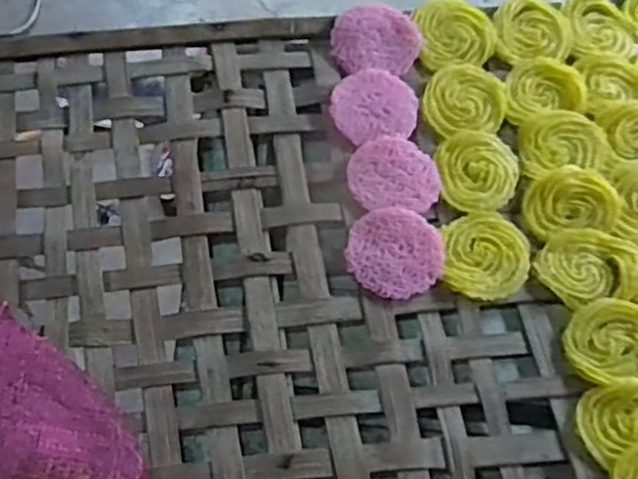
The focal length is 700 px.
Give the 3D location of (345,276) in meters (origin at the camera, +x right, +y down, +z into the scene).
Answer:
(0.018, 0.033, 0.601)

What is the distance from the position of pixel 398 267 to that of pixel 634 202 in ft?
0.717

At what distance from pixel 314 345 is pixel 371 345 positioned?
0.153 feet

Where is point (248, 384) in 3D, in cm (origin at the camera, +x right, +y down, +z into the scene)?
(-5.9, 11.8, 55.2)

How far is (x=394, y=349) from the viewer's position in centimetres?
57.3

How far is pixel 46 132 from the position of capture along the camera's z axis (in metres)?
0.612

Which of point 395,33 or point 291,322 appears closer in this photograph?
point 291,322

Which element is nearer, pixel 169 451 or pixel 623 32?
pixel 169 451

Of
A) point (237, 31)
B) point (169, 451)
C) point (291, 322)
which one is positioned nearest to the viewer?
point (169, 451)

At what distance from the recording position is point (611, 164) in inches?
26.71

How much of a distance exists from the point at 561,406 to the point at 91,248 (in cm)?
39.9

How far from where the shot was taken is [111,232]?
1.915 ft

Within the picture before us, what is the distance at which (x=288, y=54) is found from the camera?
0.687 meters

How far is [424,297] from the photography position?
59.6 cm

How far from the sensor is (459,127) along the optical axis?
0.675 meters

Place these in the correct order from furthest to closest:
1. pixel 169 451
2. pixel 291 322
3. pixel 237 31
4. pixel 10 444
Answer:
pixel 237 31
pixel 291 322
pixel 169 451
pixel 10 444

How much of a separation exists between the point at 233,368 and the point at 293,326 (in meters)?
0.060

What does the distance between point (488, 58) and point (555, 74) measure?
2.42 inches

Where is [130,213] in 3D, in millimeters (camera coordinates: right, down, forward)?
(-166, -22, 593)

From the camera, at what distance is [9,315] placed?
533 millimetres

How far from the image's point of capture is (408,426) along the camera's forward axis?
1.785ft

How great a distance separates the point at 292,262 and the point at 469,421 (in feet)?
0.619
